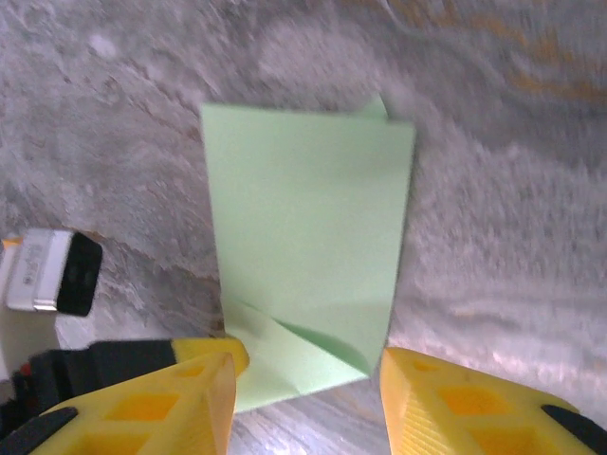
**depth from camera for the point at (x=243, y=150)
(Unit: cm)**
The point at (x=243, y=150) sits about 17.4 centimetres away.

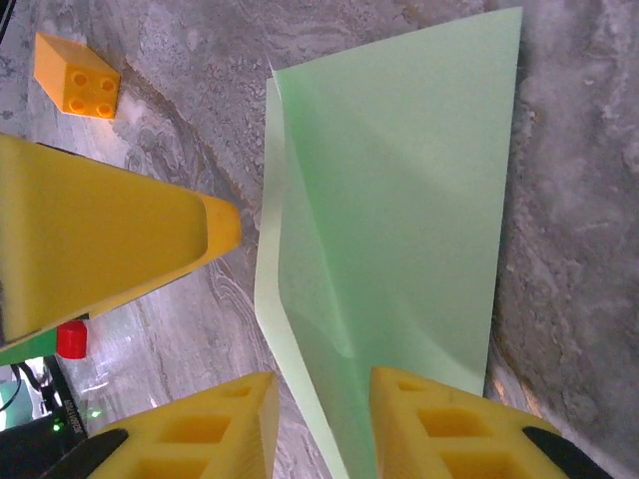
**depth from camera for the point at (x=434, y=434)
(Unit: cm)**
The point at (x=434, y=434) sits about 7.2 centimetres away.

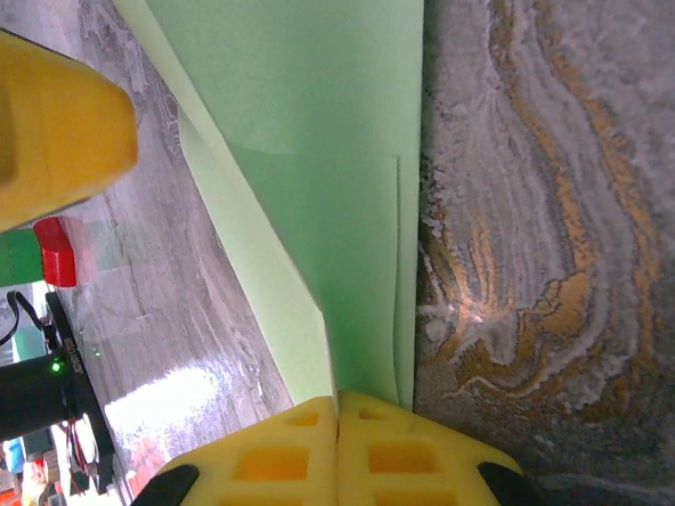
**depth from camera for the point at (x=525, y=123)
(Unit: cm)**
The point at (x=525, y=123) sits about 6.0 centimetres away.

